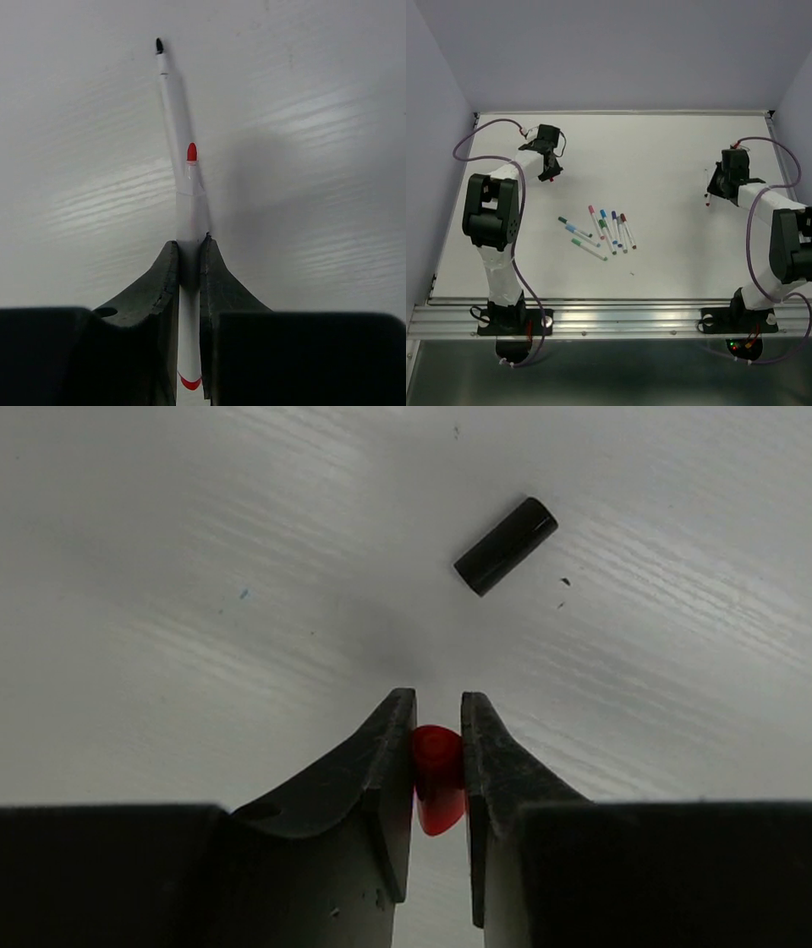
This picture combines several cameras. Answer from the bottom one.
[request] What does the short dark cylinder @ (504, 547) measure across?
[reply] 0.5 inches.
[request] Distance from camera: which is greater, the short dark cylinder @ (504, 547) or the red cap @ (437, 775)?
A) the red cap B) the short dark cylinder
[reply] B)
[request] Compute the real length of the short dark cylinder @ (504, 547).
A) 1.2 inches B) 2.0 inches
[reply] A)
